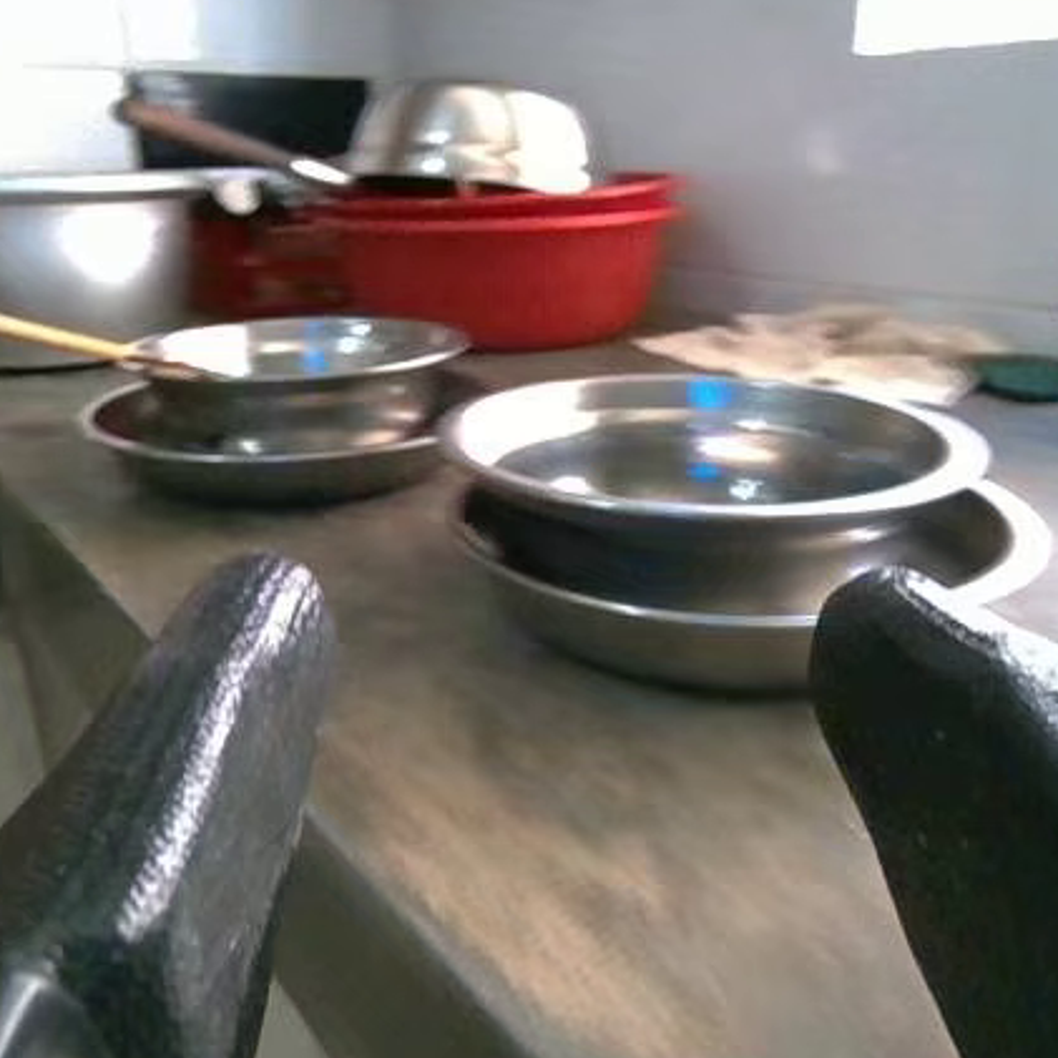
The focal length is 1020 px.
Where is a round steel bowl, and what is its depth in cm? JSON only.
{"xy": [704, 458], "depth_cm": 36.4}
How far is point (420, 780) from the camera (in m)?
0.230
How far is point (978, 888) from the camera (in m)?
0.072
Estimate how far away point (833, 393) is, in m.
0.352
